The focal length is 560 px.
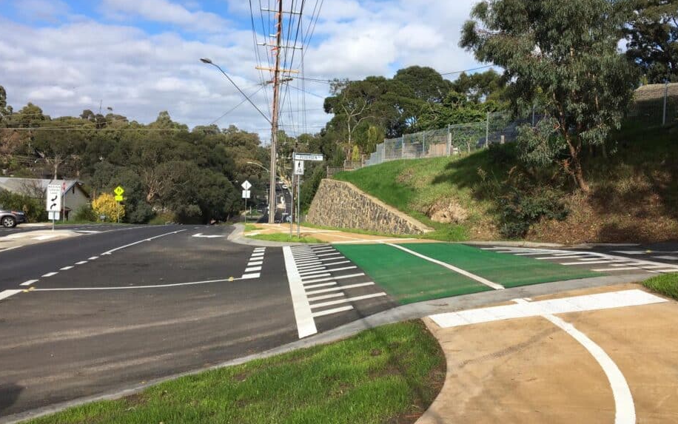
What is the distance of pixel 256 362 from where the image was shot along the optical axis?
646 centimetres

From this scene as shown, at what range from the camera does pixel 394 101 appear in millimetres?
72803

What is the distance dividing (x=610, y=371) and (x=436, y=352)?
1774mm

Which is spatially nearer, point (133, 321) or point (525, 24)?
point (133, 321)

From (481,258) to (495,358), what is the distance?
871cm

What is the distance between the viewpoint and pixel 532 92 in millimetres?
20019

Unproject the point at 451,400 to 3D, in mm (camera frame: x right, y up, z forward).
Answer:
(954, -1603, 4791)

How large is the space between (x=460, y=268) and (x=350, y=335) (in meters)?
5.54

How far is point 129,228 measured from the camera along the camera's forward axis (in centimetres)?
3558

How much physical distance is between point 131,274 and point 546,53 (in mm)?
15122

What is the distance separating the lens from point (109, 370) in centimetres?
689

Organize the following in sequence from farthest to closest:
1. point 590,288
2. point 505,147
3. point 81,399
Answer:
1. point 505,147
2. point 590,288
3. point 81,399

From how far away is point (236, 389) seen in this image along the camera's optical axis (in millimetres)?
5449

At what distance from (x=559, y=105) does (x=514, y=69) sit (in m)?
2.22

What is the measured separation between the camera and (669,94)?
87.5 ft

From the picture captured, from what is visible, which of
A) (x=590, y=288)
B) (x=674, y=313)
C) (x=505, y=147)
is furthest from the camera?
(x=505, y=147)

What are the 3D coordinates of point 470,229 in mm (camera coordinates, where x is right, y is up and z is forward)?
(5482, -708, 23327)

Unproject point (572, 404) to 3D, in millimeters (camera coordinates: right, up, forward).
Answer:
(1886, -1553, 4516)

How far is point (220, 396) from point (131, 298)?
6.60 m

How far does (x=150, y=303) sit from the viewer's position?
1066 cm

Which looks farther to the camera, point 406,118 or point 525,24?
point 406,118

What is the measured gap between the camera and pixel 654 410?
4.32 m

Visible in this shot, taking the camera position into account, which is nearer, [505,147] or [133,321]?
[133,321]
